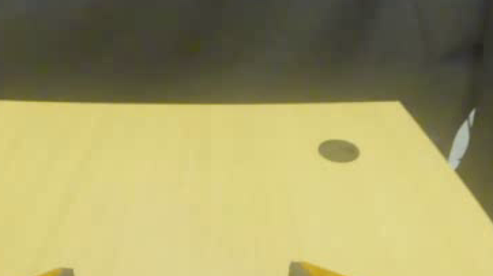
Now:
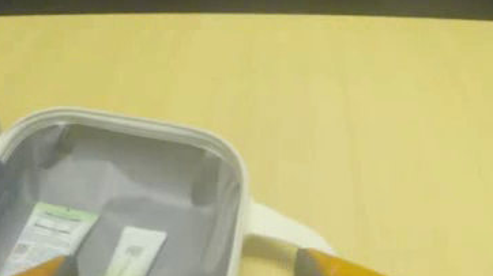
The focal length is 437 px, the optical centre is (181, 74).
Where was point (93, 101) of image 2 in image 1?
out of view
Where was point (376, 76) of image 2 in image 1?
[114, 164]
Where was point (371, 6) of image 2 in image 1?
[177, 91]
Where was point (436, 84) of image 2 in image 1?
[171, 173]
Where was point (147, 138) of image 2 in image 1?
out of view
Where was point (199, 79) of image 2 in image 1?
out of view
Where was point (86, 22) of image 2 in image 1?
out of view
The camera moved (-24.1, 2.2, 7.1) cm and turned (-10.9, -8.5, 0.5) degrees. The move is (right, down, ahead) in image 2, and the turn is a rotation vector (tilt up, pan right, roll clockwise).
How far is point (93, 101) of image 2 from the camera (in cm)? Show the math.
Match in image 1: out of view, so can't triangulate
Estimated depth ~ 51.6 cm
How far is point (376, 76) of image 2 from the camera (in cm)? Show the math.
Match in image 1: (114, 164)
Lens distortion: too large to triangulate
Estimated depth ~ 49.5 cm
